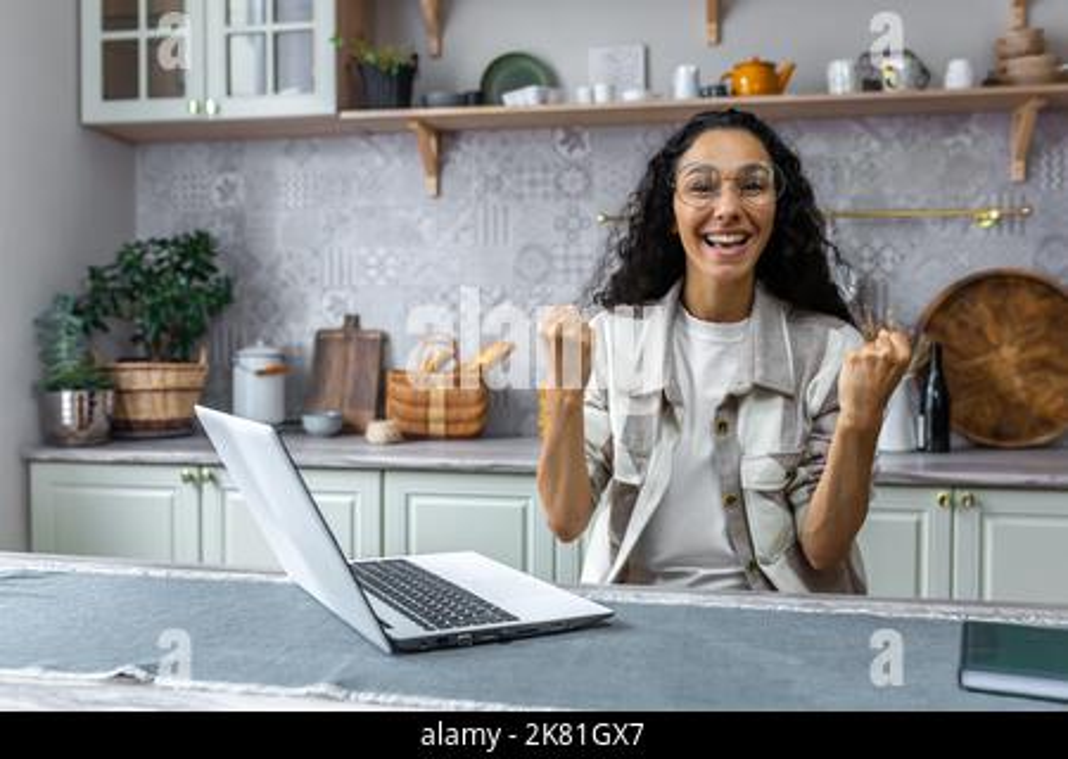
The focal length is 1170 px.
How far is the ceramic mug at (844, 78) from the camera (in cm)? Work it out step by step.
Endpoints: (842, 58), (842, 95)
Real size: about 9.3 cm
Size in pixels = 95 - 58 = 37 px
Depth = focal length * real size / size in pixels = 1170 * 9.3 / 37 = 294.1 cm
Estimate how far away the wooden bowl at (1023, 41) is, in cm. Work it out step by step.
Endpoints: (994, 47), (1045, 38)
Real size: about 12.7 cm
Size in pixels = sqrt((1045 - 994)^2 + (47 - 38)^2) = 52 px
Depth = focal length * real size / size in pixels = 1170 * 12.7 / 52 = 285.8 cm
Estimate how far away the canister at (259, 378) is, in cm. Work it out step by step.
Endpoints: (260, 340), (257, 421)
Real size: about 22.9 cm
Size in pixels = sqrt((260 - 257)^2 + (421 - 340)^2) = 81 px
Depth = focal length * real size / size in pixels = 1170 * 22.9 / 81 = 330.8 cm
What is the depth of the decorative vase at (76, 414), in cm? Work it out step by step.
Endpoints: (41, 418), (112, 418)
Real size: about 18.7 cm
Size in pixels = 112 - 41 = 71 px
Depth = focal length * real size / size in pixels = 1170 * 18.7 / 71 = 308.2 cm
